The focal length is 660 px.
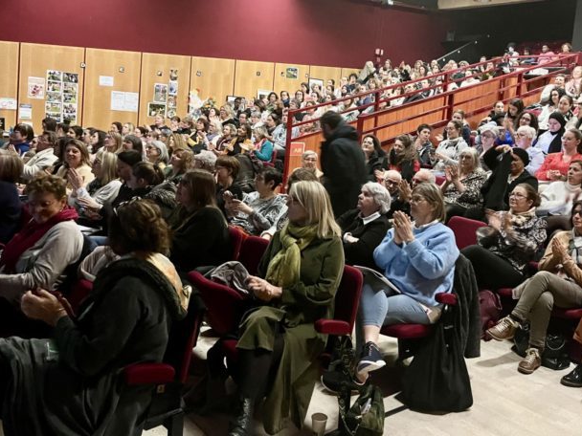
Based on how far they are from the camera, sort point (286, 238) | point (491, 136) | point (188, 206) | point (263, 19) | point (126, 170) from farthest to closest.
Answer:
point (263, 19) > point (491, 136) > point (126, 170) > point (188, 206) > point (286, 238)

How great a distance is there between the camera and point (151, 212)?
2380 mm

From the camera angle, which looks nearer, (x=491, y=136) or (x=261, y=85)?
(x=491, y=136)

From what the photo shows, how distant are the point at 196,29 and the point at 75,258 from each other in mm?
11601

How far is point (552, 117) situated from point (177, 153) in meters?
3.97

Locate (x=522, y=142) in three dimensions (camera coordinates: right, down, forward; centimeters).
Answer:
(232, -75, 651)

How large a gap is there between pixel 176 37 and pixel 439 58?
266 inches

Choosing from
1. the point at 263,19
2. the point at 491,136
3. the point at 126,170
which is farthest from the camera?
the point at 263,19

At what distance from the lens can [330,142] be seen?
15.0 ft

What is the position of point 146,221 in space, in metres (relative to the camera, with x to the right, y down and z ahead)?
(-0.51, 0.01, 2.36)

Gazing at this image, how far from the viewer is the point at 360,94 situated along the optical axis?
8920 millimetres

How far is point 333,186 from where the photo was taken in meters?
4.57

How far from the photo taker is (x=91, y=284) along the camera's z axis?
288 centimetres

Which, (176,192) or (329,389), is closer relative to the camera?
(329,389)

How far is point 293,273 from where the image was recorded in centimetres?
291

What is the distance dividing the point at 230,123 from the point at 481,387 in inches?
284

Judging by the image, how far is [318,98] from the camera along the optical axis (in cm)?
1295

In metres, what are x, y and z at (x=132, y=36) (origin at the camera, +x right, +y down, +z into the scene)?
(-3.10, -3.56, 13.06)

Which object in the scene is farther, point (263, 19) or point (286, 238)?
point (263, 19)

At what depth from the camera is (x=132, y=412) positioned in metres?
2.28

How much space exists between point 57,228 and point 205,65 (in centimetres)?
1148

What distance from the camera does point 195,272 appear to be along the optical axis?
130 inches

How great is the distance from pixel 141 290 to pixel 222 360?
3.28 feet
